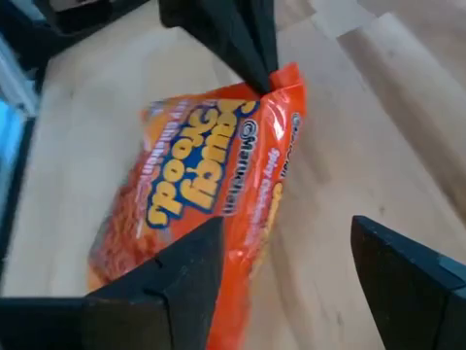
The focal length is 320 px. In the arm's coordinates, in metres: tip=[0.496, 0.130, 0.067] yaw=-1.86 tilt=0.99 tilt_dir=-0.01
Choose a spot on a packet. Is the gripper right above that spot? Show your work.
Packet: pixel (204, 194)
Going straight down, the gripper lands at: (329, 279)
Offset right in the picture: about -0.050 m
Offset up in the picture: about 0.034 m
Picture right, in the arm's axes = (cos(yaw), sin(yaw)) = (cos(-1.86), sin(-1.86)) = (-0.285, -0.958)
Picture up, in the arm's axes = (-sin(yaw), cos(yaw)) = (0.958, -0.285)
Move = offset right * picture right + offset up * picture up = -0.050 * (-0.285, -0.958) + 0.034 * (0.958, -0.285) = (0.047, 0.038) m
Goal = tip + move = (0.496, 0.130) + (0.047, 0.038) = (0.543, 0.168) m
Length of the move = sqrt(0.047^2 + 0.038^2) = 0.060 m
Lined up (within 0.02 m)? 0.060 >= 0.02, so no
